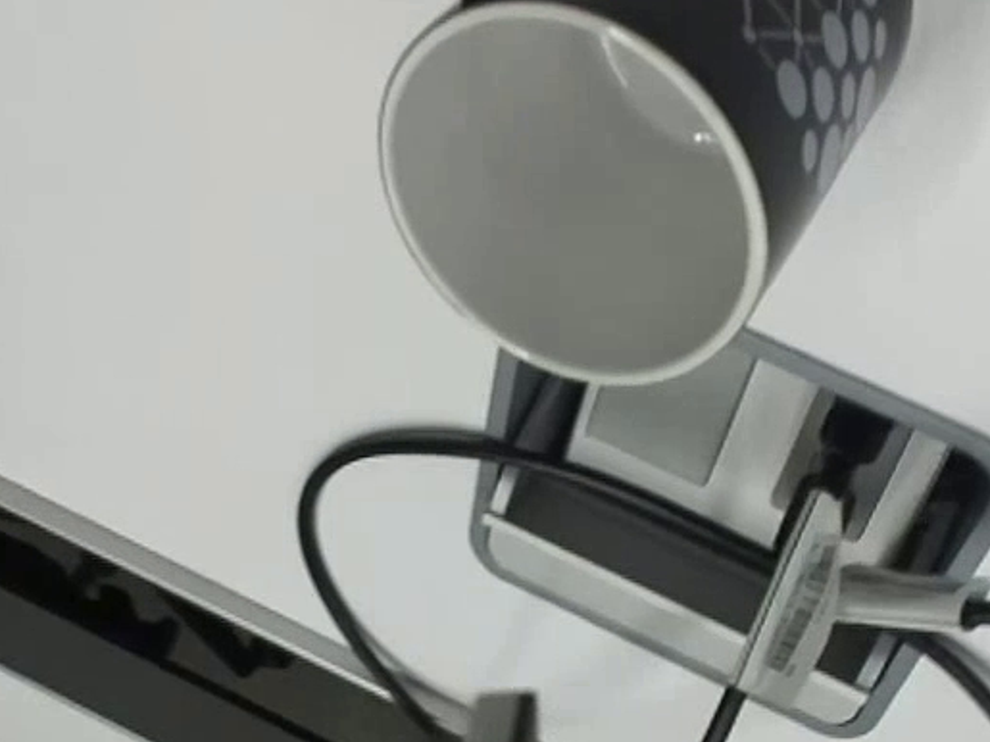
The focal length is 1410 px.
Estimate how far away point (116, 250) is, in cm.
48.7
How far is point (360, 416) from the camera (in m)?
0.499
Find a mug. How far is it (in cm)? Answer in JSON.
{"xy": [629, 104], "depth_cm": 34.2}
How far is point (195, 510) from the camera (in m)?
0.583
